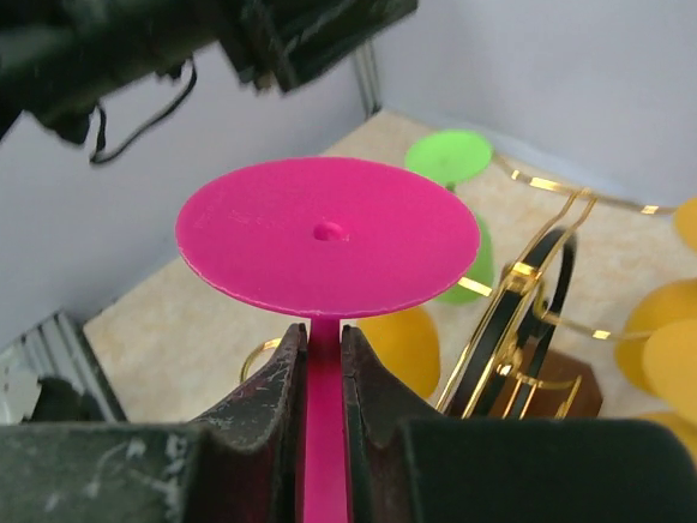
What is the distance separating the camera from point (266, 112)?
88.2cm

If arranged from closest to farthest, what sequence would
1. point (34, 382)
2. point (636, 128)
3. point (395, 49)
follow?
point (34, 382) < point (636, 128) < point (395, 49)

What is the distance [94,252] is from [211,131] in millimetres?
292

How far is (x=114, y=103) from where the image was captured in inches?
27.92

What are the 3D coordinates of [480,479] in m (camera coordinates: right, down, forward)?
(0.009, 0.015, 0.032)

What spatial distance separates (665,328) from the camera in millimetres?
268

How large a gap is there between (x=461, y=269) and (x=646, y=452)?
3.10 inches

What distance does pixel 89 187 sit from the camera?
2.435 ft

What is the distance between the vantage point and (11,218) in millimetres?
691

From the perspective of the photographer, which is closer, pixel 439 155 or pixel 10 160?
pixel 439 155

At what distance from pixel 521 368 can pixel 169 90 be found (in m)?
0.66

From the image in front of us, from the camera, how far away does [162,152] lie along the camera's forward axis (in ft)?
2.60

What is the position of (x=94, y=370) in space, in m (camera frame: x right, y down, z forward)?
(-0.385, 0.165, 0.700)

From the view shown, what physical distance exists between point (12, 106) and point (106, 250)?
0.63m

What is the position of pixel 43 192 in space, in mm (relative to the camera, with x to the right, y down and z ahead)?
(-463, -105, 702)

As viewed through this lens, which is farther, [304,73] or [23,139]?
[23,139]

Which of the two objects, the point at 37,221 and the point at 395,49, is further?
the point at 395,49

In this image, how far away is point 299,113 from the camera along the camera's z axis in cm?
93.0

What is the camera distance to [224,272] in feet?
0.34

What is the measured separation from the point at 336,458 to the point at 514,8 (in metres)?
0.71

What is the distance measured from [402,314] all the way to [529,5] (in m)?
0.50

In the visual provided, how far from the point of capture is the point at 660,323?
369mm

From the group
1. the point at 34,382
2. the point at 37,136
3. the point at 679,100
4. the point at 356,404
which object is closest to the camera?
the point at 356,404
